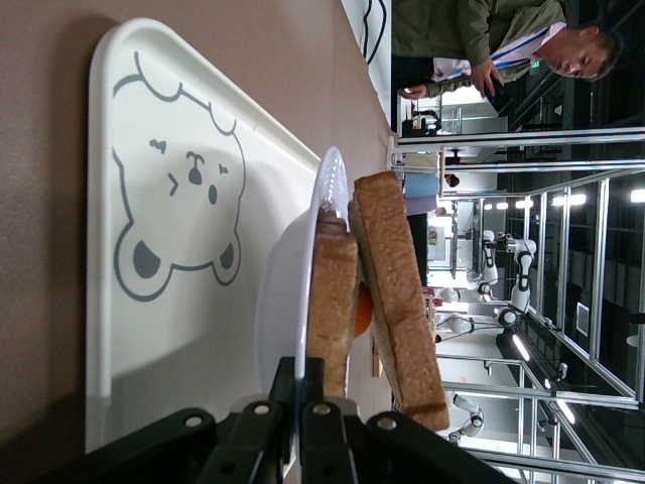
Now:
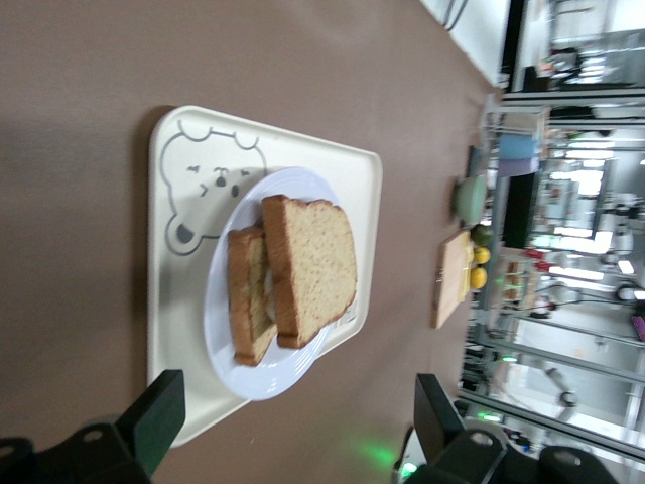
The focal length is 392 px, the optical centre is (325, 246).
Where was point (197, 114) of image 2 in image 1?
[162, 47]
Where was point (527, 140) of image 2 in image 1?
[431, 178]
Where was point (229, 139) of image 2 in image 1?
[203, 111]
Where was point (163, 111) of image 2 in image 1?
[109, 26]
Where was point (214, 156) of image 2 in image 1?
[185, 132]
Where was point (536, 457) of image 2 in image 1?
on the gripper
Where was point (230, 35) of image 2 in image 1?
out of view
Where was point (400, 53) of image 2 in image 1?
[341, 71]
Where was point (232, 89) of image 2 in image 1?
[205, 37]
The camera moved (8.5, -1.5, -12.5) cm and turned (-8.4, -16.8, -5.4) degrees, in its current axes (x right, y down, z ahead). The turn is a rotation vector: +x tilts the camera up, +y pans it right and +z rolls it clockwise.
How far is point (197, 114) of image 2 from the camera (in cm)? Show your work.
Match in image 1: (162, 47)
Lens distortion: small
Corrected for the turn = (162, 47) rotated by (8.4, 16.8, 5.4) degrees = (299, -24)
Parallax in y = -24 - 114 = -138 px
Pixels from centre = -24 - 246 = -270 px
Depth = (focal length · move down - pixels from centre · move ahead) / parallax = (392 · (-1.5) - (-270) · (-12.5)) / (-138) = (-588 - 3375) / (-138) = -3963 / (-138) = 28.7 cm
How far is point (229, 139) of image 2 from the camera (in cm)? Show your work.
Match in image 1: (203, 111)
Lens distortion: small
Corrected for the turn = (203, 111) rotated by (8.4, 16.8, 5.4) degrees = (334, 44)
Parallax in x = 334 - 229 = 105 px
Pixels from centre = 334 - 325 = 9 px
Depth = (focal length · move right - pixels from centre · move ahead) / parallax = (392 · 8.5 - 9 · (-12.5)) / 105 = (3332 - (-112.5)) / 105 = 3444.5 / 105 = 32.8 cm
